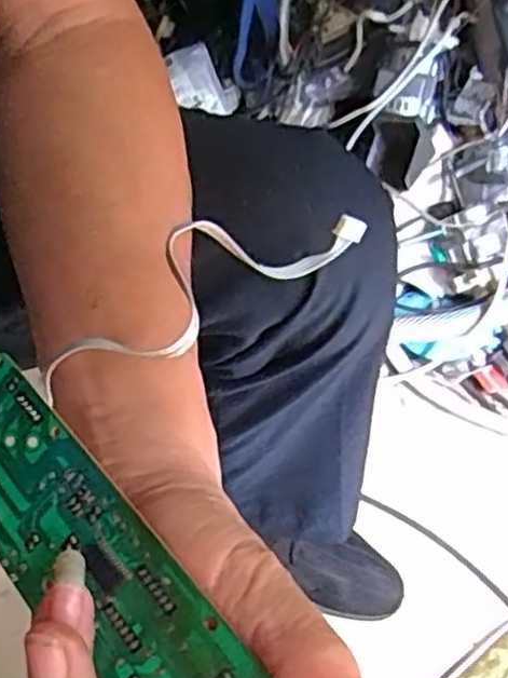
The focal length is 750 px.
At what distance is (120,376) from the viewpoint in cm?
27.4

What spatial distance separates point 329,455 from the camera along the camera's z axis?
559 millimetres

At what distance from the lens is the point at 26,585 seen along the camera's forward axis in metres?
0.22

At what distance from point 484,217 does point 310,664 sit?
35.62 inches

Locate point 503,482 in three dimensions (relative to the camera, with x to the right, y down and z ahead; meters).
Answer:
(0.304, 0.181, 0.954)

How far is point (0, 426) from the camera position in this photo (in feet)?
0.81

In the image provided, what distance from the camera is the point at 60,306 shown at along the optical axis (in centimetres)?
30.0

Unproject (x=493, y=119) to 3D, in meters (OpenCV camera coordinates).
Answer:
(0.293, -0.266, 1.022)

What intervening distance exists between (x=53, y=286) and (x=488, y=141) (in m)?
0.83

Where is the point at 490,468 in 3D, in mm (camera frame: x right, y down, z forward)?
(289, 165, 959)

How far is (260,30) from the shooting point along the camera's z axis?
0.97m

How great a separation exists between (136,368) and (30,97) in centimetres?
14.1

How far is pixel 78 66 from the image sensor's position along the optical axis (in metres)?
0.34

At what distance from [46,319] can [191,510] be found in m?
0.12

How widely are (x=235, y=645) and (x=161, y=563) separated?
0.03 m

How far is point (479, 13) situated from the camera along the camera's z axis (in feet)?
3.47

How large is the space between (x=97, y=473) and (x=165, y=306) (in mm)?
92

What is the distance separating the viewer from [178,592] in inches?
7.92
